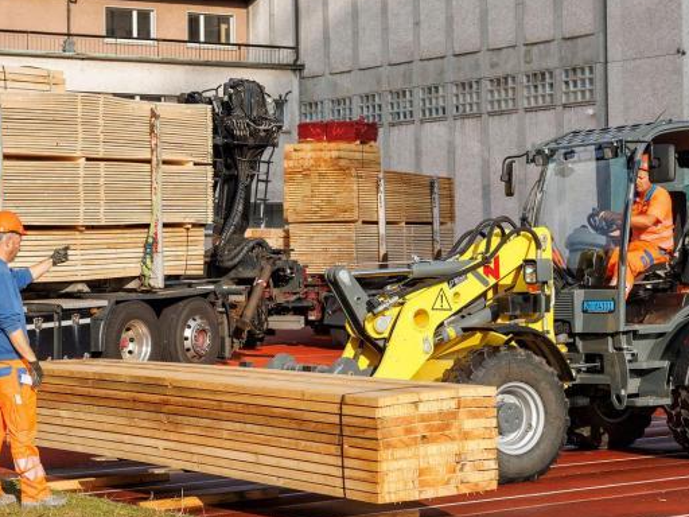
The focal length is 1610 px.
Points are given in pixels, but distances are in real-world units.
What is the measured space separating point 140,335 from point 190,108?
3170mm

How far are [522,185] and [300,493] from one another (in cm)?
2873

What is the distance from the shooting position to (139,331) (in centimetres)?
2128

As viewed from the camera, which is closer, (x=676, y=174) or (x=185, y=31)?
(x=676, y=174)

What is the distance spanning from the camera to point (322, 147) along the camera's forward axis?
2664 cm

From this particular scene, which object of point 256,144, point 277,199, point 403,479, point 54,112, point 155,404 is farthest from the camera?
point 277,199

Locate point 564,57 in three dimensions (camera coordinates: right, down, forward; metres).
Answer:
(5.46, -5.00, 39.91)

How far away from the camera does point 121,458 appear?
39.0ft

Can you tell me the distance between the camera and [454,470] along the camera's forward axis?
9632 mm

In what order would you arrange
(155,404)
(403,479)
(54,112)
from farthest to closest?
(54,112)
(155,404)
(403,479)

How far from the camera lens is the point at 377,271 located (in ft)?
41.7

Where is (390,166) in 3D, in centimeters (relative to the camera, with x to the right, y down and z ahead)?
(133, -263, 4595)

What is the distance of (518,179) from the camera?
4046cm

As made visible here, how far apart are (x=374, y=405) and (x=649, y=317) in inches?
171

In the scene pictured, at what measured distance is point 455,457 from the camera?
9.65 m

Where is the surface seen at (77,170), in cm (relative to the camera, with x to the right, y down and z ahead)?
(-331, -109, 1992)

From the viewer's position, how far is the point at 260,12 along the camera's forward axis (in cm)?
5158

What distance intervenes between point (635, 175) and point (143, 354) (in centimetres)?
1015

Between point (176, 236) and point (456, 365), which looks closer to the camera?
point (456, 365)

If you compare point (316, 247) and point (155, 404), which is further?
point (316, 247)

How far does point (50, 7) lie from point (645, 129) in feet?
127

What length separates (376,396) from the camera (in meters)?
9.42

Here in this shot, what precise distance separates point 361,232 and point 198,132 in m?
5.49
